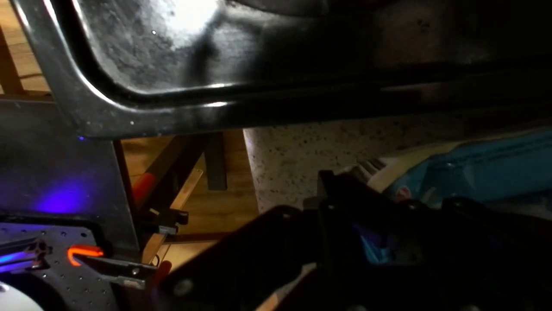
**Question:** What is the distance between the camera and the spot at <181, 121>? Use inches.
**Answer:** 6.6

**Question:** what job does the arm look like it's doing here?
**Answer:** It seems to be reaching for or handling a teal and white package on a speckled surface.

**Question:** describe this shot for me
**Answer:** A dim close-up of a dark gripper by a teal and white package on a speckled surface, with a glossy black panel or tray above and dark equipment over a wood floor at left.

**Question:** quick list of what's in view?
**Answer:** glossy black panel or tray, speckled surface, teal package, dark gripper, perforated plate, orange-tipped part, wood floor

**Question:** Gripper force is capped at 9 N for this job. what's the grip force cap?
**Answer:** 9 N

